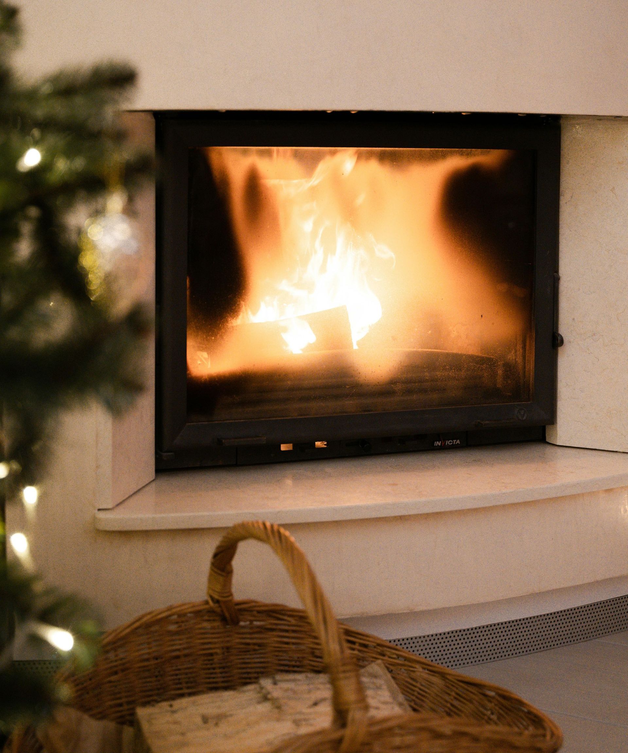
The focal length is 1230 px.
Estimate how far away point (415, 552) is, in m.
1.950
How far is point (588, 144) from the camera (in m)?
2.213
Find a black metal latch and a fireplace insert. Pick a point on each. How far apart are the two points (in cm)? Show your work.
Black metal latch: at (556, 333), depth ≈ 226.0 cm
Fireplace insert: at (352, 283), depth ≈ 214.3 cm
Offset across the image ≈ 38.5 cm
Depth offset = 226.0 - 214.3 = 11.7 cm
Total distance = sqrt(offset across the image^2 + depth offset^2) = sqrt(38.5^2 + 11.7^2) = 40.2 cm
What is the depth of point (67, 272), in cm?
130.2
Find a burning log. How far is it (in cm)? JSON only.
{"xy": [281, 340], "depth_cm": 210.3}
